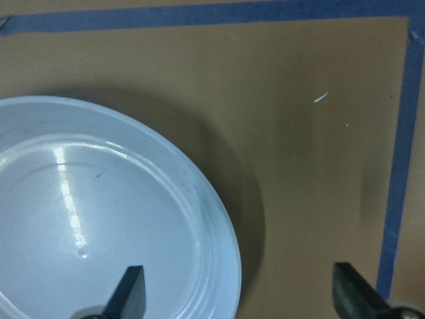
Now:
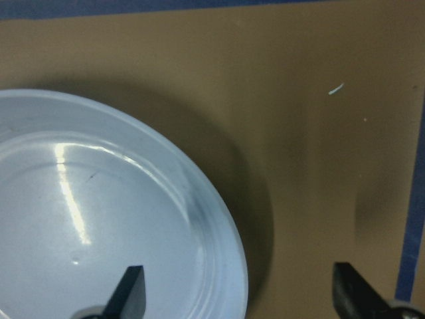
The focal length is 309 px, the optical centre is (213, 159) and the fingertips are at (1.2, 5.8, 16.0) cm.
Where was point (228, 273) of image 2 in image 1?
[223, 265]
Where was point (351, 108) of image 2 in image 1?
[334, 115]
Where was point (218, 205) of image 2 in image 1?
[215, 201]
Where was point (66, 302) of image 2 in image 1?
[72, 292]
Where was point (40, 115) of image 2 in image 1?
[52, 119]
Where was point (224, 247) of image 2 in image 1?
[219, 241]
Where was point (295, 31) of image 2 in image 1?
[284, 46]
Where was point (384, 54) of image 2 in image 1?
[363, 67]
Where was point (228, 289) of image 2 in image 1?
[223, 279]
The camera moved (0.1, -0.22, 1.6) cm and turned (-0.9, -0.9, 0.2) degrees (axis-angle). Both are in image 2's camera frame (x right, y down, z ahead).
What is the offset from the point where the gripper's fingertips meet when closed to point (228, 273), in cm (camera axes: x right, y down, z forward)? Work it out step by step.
In image 1: (223, 265)
Lens distortion: small
Without the rotation = (223, 265) rotated by (0.9, 0.9, -0.2) degrees = (228, 260)
Parallax in y = 260 - 273 = -13 px
Pixels from centre = 260 - 159 = 101 px
Depth = (focal length * move down - pixels from centre * move ahead) / parallax = (309 * (-0.22) - 101 * 1.6) / (-13) = (-67.98 - 161.6) / (-13) = -229.58 / (-13) = 17.7 cm
Right of the camera = (x - centre x) * depth / focal length = (228 - 213) * 17.7 / 309 = 0.9 cm
Down from the camera = (y - centre y) * depth / focal length = (273 - 159) * 17.7 / 309 = 6.5 cm
Offset = (right, down, depth) - fingertips = (0.9, 6.5, 17.7) - (1.2, 5.8, 16.0) = (-0.3, 0.7, 1.7) cm
Is that point where the fingertips would close? no
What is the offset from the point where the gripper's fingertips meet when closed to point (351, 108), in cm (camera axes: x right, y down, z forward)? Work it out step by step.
In image 1: (334, 115)
Lens distortion: small
Without the rotation = (334, 115) rotated by (0.9, 0.9, -0.2) degrees = (340, 109)
Parallax in x = 340 - 351 = -11 px
Pixels from centre = 340 - 213 = 127 px
Depth = (focal length * move right - pixels from centre * move ahead) / parallax = (309 * 0.1 - 127 * 1.6) / (-11) = (30.9 - 203.2) / (-11) = -172.3 / (-11) = 15.7 cm
Right of the camera = (x - centre x) * depth / focal length = (351 - 213) * 15.7 / 309 = 7.0 cm
Down from the camera = (y - centre y) * depth / focal length = (108 - 159) * 15.7 / 309 = -2.6 cm
Offset = (right, down, depth) - fingertips = (7.0, -2.6, 15.7) - (1.2, 5.8, 16.0) = (5.8, -8.4, -0.3) cm
Is that point where the fingertips would close? no
